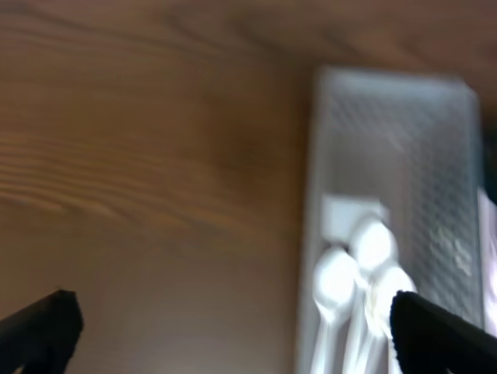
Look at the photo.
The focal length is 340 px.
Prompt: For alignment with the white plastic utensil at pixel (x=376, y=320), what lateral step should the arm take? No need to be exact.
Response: right: 140 millimetres

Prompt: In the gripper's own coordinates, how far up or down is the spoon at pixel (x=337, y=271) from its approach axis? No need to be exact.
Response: down: 149 millimetres

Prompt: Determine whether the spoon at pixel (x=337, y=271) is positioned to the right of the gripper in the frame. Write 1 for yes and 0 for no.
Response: 1

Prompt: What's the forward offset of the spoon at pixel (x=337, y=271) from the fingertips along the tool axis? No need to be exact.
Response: 197 millimetres

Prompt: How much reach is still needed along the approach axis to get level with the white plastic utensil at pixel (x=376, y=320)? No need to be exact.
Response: 166 millimetres

